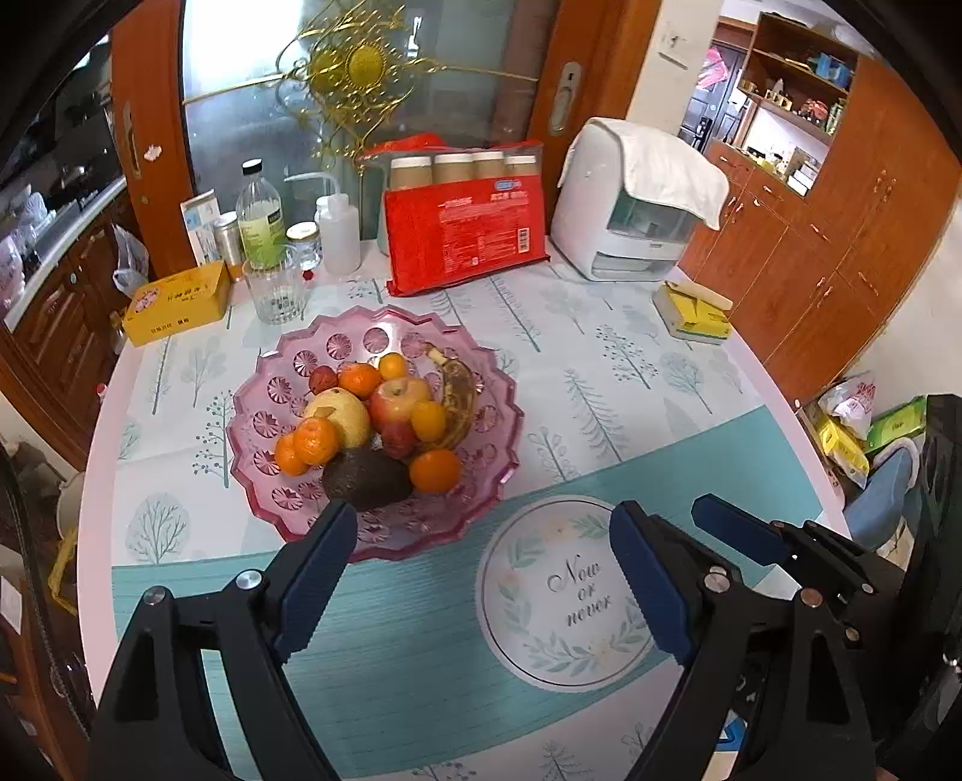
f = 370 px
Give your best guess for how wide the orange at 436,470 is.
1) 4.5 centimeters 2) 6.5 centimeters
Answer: 1
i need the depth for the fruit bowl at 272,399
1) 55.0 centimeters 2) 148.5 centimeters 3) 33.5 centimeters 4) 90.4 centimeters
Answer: 3
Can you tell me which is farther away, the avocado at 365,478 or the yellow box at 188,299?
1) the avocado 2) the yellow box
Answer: 2
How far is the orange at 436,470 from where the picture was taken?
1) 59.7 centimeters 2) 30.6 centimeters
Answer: 2
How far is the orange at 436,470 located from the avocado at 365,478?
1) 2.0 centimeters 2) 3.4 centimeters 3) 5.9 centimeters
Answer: 3
